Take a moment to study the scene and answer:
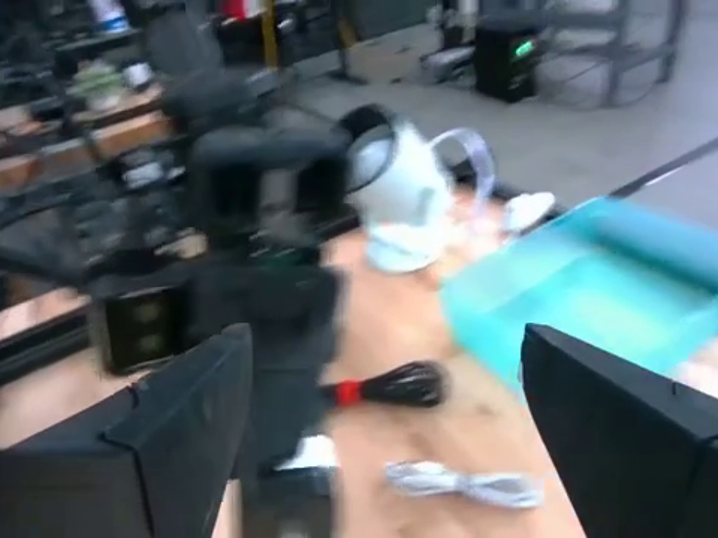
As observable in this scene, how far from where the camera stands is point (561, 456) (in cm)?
9.1

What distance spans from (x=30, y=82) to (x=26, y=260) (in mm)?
1056

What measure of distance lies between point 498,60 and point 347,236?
123.95 inches

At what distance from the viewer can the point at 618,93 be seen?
314.7 cm

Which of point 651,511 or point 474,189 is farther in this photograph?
point 474,189

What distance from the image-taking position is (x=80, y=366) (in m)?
0.58

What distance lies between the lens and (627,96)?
10.370ft

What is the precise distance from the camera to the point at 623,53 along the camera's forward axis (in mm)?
2954

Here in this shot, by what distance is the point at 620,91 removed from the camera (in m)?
3.15

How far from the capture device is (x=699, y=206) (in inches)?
82.71

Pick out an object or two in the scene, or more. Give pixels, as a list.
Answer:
- red band [349,393]

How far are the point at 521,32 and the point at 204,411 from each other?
3705 mm

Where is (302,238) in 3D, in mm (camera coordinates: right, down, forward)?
(-22, -12, 190)

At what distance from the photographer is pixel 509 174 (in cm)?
261.8

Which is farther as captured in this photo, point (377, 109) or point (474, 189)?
point (474, 189)

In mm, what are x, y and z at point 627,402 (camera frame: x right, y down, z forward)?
(40, 20, 72)

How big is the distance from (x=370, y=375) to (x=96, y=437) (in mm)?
449
